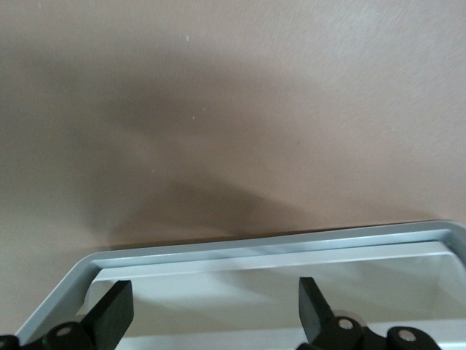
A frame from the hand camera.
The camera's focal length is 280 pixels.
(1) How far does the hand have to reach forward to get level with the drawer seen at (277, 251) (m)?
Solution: about 0.033 metres
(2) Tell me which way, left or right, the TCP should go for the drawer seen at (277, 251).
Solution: right
